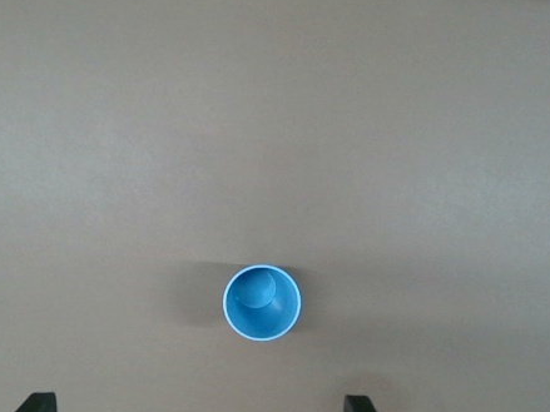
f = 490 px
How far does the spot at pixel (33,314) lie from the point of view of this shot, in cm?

That's 58.6 cm.

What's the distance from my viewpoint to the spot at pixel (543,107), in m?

About 0.673 m.

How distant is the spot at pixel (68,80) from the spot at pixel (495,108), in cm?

That's roughly 54.8 cm.

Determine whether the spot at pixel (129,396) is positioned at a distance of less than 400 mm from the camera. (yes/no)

no

